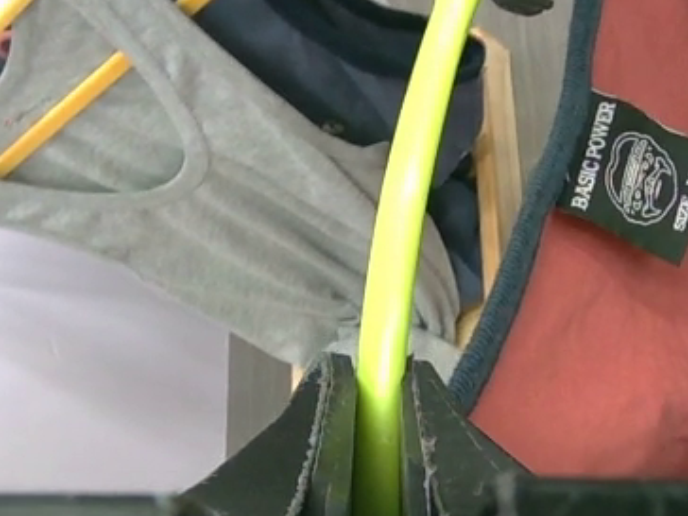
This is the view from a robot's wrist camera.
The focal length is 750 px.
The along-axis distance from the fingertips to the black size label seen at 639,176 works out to 0.07 meters.
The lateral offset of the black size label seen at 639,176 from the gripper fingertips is 0.07 meters right.
